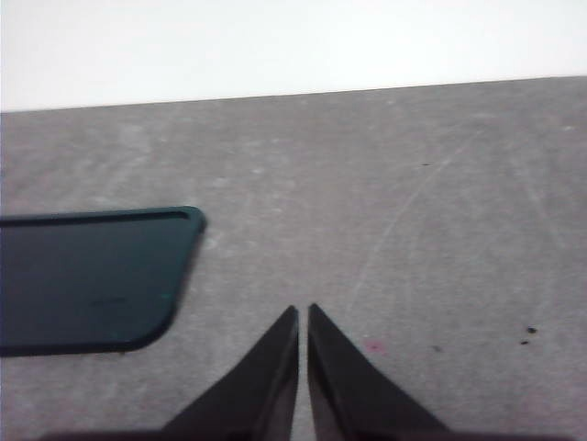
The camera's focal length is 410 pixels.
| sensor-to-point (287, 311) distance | 11.5 centimeters |
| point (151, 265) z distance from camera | 33.2 centimeters |
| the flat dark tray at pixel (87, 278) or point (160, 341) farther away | the flat dark tray at pixel (87, 278) |
